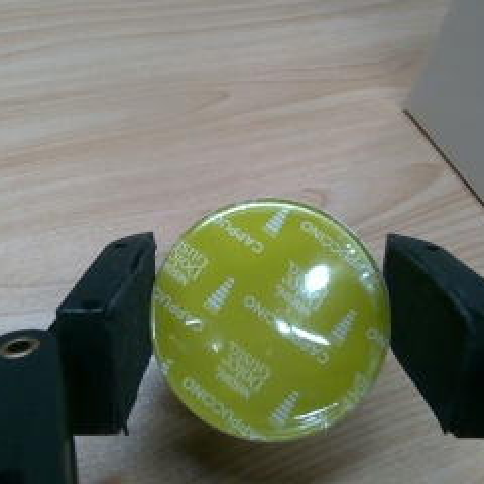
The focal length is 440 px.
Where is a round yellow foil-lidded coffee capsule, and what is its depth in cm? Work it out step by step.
Position in the image: (271, 301)
Endpoints: (270, 200), (270, 440)
Apparent span = 440 − 200 = 240 px
Actual span ≈ 4.6 cm
Distance = focal length × actual span / apparent span = 440 × 4.6 / 240 = 8.4 cm
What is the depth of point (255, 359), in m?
0.08
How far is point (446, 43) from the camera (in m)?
0.16
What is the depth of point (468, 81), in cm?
15.4
